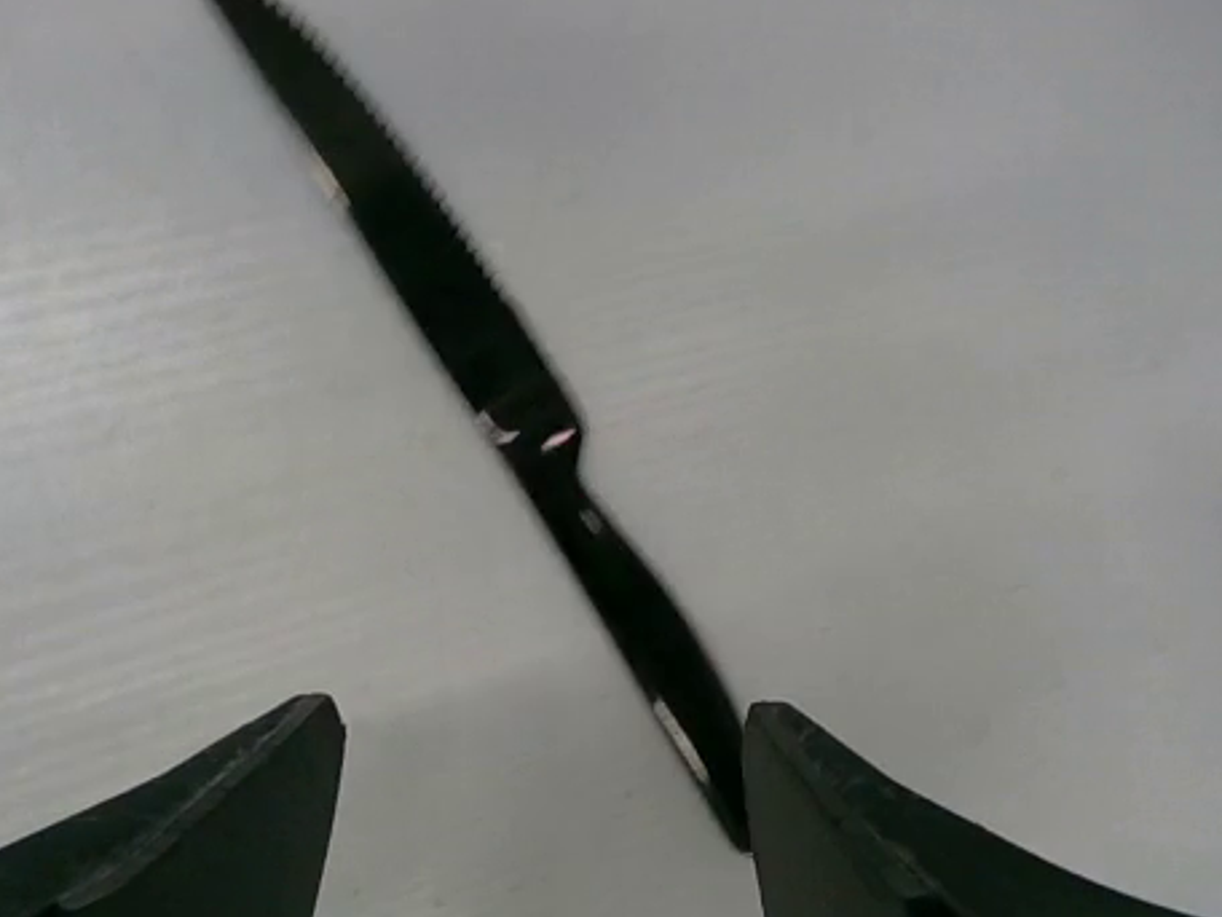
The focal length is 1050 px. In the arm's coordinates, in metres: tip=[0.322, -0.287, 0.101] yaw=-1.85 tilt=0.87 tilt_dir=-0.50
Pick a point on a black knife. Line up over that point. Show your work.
Black knife: pixel (497, 384)
Going straight down, the gripper lands at: (464, 667)
Offset right in the picture: about 0.006 m
Offset up in the picture: about 0.060 m
Picture right, in the arm's axes = (cos(yaw), sin(yaw)) = (cos(-1.85), sin(-1.85)) = (-0.276, -0.961)
Picture up, in the arm's axes = (-sin(yaw), cos(yaw)) = (0.961, -0.276)
Move = offset right * picture right + offset up * picture up = 0.006 * (-0.276, -0.961) + 0.060 * (0.961, -0.276) = (0.056, -0.022) m
New position = tip + move = (0.322, -0.287) + (0.056, -0.022) = (0.378, -0.309) m
Length of the move = sqrt(0.056^2 + (-0.022)^2) = 0.060 m
Lined up already (within 0.02 m)? 0.060 >= 0.02, so no
